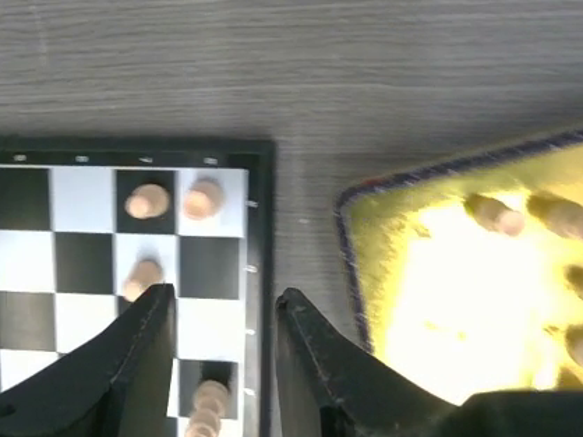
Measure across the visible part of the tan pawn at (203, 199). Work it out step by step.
Physical span ≈ 2.1 cm
Endpoints: (187, 216), (218, 185)
Span in the image = √((218 - 187)² + (216 - 185)²) = 44 px
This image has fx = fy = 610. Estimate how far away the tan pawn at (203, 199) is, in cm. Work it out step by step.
Depth = focal length · physical span / span in the image = 610 · 2.1 / 44 = 29.1 cm
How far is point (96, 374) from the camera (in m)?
0.088
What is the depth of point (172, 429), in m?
0.312
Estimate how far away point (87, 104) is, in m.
0.305
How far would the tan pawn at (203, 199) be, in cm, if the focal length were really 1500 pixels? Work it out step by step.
Depth = focal length · physical span / span in the image = 1500 · 2.1 / 44 = 71.6 cm
